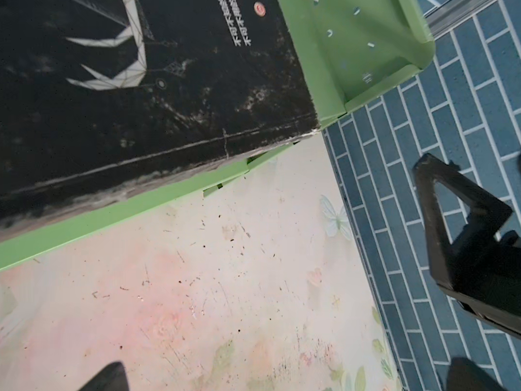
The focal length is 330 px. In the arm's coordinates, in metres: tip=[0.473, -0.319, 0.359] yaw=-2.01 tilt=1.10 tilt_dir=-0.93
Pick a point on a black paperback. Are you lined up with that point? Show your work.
Black paperback: pixel (34, 18)
Going straight down, the gripper lands at: (51, 349)
Gap right in the picture ≈ -0.080 m
Gap up in the picture ≈ 0.082 m
Picture right, in the arm's axes = (cos(yaw), sin(yaw)) = (cos(-2.01), sin(-2.01)) = (-0.425, -0.905)
Picture up, in the arm's axes = (-sin(yaw), cos(yaw)) = (0.905, -0.425)
Move = gap right × picture right + gap up × picture up = -0.080 × (-0.425, -0.905) + 0.082 × (0.905, -0.425) = (0.108, 0.038) m
Goal = tip + move = (0.473, -0.319) + (0.108, 0.038) = (0.581, -0.281) m
Distance to move = √(0.108² + 0.038²) = 0.114 m
Lined up (within 0.02 m)? 0.114 ≥ 0.02, so no
